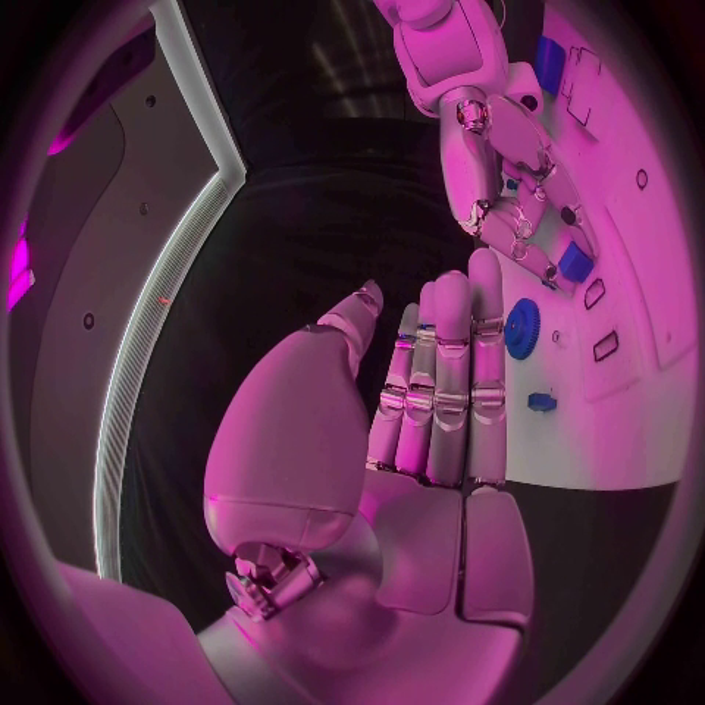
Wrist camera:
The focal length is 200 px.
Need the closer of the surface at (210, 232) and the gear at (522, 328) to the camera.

The gear at (522, 328).

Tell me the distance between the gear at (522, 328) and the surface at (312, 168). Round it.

138 centimetres.

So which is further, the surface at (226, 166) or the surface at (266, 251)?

The surface at (226, 166).

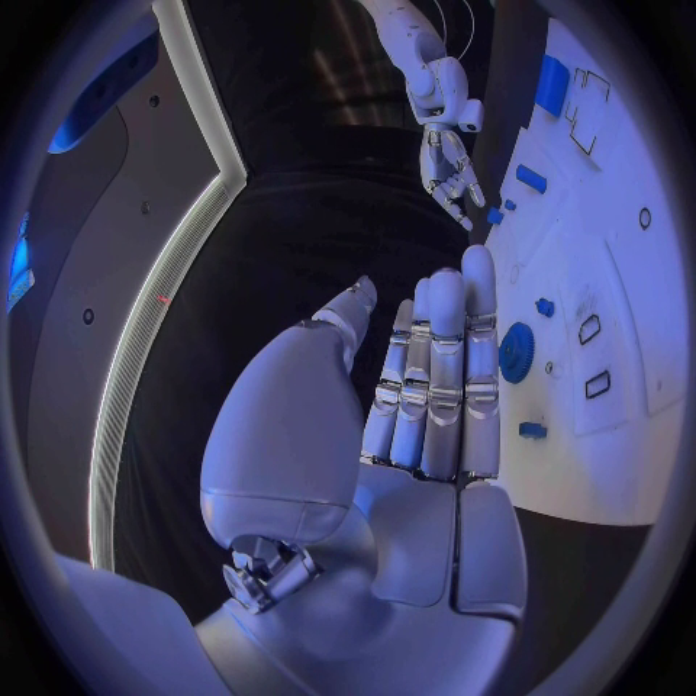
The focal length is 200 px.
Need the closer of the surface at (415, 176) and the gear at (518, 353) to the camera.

The gear at (518, 353).

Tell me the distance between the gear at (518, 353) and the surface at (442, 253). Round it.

69 centimetres.

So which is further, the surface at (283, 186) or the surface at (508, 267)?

The surface at (283, 186).

